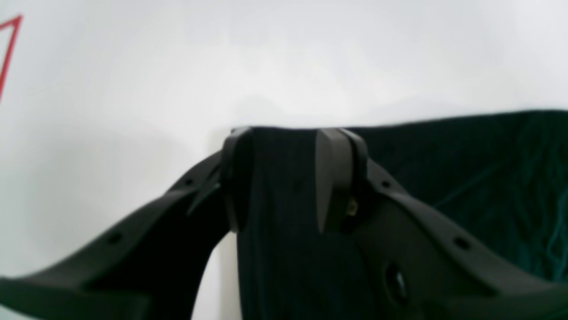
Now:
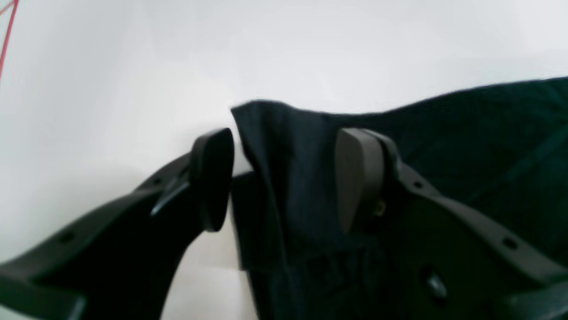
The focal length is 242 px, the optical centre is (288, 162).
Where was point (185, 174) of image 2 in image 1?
on the gripper
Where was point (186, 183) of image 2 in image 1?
on the gripper
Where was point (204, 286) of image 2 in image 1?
out of view
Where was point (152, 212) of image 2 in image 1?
on the gripper
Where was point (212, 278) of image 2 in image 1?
out of view
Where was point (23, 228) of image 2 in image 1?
out of view
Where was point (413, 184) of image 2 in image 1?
on the gripper
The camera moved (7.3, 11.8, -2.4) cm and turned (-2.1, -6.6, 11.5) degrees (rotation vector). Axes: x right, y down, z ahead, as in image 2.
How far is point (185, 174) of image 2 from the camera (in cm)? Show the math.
Same point in image 1: it moves with the camera, so can't triangulate
Depth: about 8.7 cm
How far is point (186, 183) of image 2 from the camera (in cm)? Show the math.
Same point in image 1: it moves with the camera, so can't triangulate
Depth: about 8.3 cm
